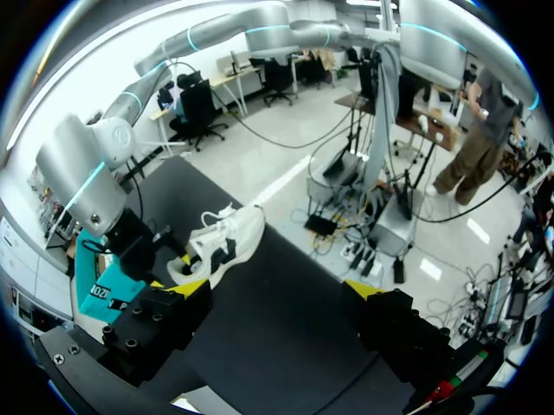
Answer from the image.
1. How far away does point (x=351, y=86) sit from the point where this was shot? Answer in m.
approximately 3.388m
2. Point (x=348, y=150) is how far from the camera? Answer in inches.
approximately 50.6in
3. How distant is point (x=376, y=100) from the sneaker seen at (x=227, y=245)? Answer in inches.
approximately 31.0in
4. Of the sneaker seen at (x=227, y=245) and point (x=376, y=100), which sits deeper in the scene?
point (x=376, y=100)
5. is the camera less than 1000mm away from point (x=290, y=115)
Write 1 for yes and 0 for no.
0
